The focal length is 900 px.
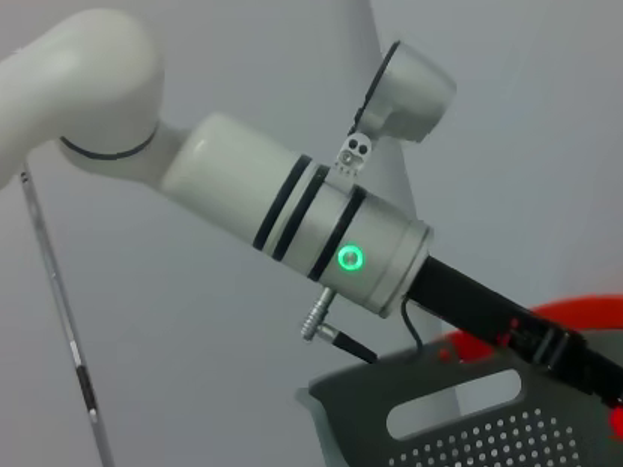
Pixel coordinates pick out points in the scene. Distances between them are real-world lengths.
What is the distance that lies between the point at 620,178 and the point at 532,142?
103 millimetres

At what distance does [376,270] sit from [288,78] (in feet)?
1.428

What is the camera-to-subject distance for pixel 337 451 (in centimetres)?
55.5

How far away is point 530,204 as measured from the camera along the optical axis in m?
0.761

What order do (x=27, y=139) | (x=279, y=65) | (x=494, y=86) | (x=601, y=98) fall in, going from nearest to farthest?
1. (x=27, y=139)
2. (x=601, y=98)
3. (x=494, y=86)
4. (x=279, y=65)

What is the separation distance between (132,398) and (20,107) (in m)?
0.441

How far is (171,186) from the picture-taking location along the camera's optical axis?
0.496 meters

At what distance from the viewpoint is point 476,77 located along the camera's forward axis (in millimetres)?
789

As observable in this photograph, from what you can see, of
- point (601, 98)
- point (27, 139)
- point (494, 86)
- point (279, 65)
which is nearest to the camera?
point (27, 139)

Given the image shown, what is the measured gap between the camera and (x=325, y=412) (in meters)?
0.569

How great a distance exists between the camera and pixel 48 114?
46.6 cm

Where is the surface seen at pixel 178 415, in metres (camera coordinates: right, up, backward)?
(-0.126, -0.173, -0.858)

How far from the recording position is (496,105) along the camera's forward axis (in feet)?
2.538

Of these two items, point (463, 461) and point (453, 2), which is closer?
point (463, 461)

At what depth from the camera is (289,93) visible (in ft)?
2.912

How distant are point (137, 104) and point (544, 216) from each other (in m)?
0.397

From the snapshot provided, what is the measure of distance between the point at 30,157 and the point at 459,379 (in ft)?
1.390

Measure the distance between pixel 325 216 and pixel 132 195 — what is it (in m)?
0.395

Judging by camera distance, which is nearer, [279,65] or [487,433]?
[487,433]

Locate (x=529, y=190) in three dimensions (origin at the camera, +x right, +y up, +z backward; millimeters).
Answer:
(181, 35, -756)

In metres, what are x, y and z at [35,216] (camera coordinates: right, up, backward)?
(-0.247, 0.015, -0.817)

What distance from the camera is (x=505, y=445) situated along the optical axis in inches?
26.60

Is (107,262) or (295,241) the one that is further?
(107,262)
